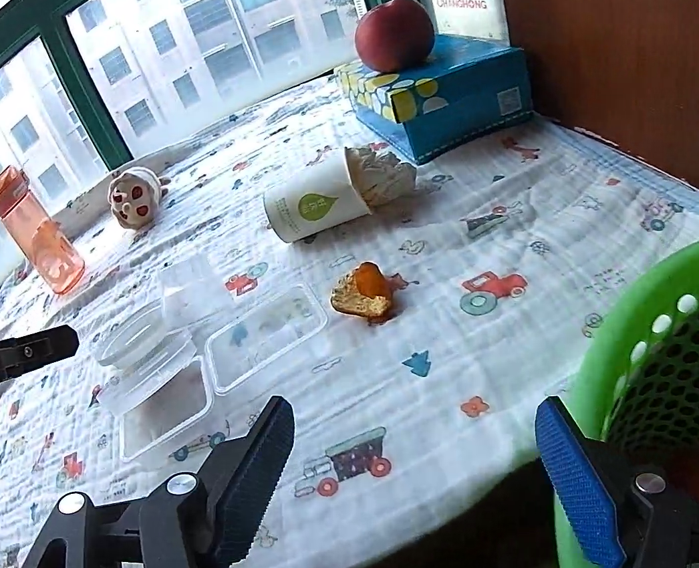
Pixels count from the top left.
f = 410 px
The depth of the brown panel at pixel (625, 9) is 22 centimeters.
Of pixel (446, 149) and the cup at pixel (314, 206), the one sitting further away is pixel (446, 149).
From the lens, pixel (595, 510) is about 6 centimeters away.
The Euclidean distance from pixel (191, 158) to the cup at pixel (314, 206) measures 48 centimeters.
